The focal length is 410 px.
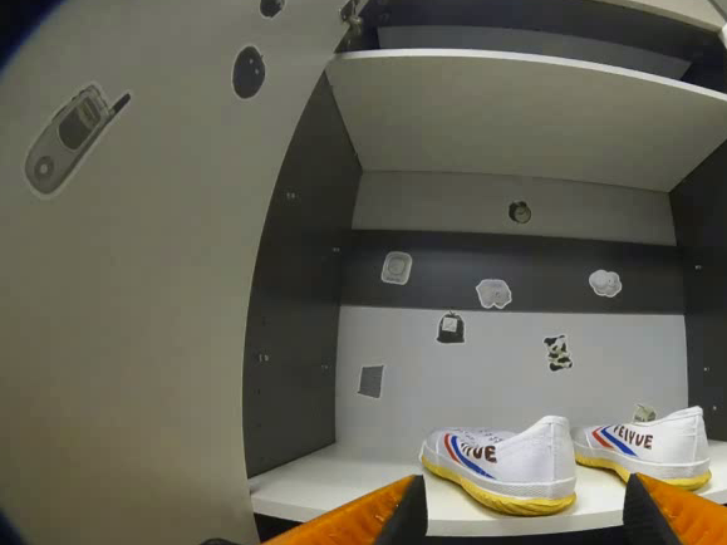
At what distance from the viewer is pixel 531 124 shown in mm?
420

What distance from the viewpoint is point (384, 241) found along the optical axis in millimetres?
557

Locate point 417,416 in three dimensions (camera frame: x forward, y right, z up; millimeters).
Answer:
(480, 59, -206)

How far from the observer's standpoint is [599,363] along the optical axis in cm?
43.7

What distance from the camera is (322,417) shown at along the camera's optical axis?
462mm

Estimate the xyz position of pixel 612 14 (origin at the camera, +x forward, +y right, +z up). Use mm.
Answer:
(343, 263, 393)

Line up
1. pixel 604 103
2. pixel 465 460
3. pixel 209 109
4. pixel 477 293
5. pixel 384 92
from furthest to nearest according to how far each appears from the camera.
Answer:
pixel 477 293 > pixel 384 92 > pixel 604 103 > pixel 465 460 > pixel 209 109

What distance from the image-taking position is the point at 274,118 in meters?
0.28

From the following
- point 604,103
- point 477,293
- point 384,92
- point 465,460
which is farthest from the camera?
point 477,293

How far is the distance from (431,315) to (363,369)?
120 mm

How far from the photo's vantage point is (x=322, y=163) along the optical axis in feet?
1.44

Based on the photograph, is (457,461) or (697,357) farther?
(697,357)

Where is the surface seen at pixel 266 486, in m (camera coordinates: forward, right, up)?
(0.273, -0.093, -0.181)

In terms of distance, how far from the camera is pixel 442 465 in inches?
10.92

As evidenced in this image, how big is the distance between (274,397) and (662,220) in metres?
0.57

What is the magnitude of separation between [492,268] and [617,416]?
0.28 m

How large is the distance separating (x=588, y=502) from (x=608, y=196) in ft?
1.57

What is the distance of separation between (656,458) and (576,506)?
6.9cm

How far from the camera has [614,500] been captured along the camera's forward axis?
0.20m

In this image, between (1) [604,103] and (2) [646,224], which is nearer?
(1) [604,103]

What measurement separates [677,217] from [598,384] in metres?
0.31

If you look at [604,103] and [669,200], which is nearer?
[604,103]

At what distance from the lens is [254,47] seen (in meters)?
0.22
